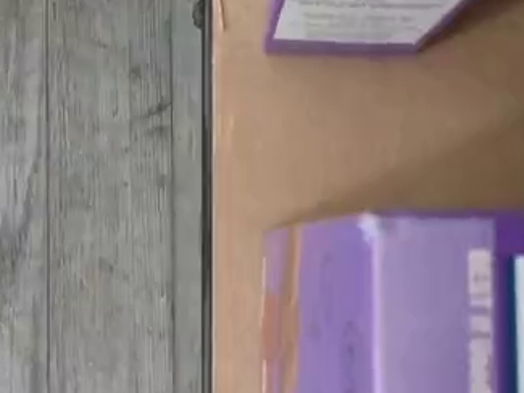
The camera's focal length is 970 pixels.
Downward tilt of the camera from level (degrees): 87
